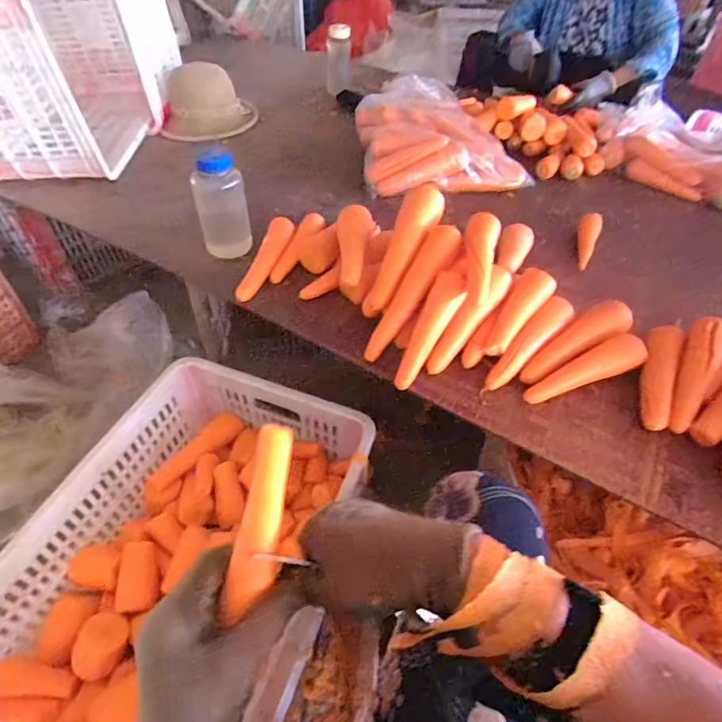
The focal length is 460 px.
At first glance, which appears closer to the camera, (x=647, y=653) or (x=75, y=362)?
(x=647, y=653)

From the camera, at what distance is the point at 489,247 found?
0.655 m

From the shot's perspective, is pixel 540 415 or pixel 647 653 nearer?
pixel 647 653

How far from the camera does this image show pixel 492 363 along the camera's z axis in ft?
2.182

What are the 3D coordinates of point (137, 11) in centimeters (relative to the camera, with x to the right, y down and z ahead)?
(-50.6, -79.2, 104.8)

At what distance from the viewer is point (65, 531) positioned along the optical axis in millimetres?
619

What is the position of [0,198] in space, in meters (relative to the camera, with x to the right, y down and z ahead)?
(-0.807, -0.363, 1.035)

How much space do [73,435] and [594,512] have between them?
936mm

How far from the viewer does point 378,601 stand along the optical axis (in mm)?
282

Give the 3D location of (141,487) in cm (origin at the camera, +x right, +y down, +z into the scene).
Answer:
(-35.4, 20.4, 74.7)

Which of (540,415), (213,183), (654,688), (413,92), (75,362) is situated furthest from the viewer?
(413,92)

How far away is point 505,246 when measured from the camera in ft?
2.449

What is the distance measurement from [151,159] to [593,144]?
97.7 cm

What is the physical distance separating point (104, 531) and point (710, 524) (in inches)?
31.40

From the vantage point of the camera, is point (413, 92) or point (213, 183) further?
point (413, 92)

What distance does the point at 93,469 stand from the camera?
2.113ft

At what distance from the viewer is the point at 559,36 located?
1.447m

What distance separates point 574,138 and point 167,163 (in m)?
0.924

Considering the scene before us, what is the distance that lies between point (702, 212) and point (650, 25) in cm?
64.2

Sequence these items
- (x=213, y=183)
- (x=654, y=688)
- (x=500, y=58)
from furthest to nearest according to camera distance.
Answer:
(x=500, y=58) > (x=213, y=183) > (x=654, y=688)

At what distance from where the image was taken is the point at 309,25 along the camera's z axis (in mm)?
2290

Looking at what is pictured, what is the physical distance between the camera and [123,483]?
27.80 inches

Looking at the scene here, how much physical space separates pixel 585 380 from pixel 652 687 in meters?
0.437
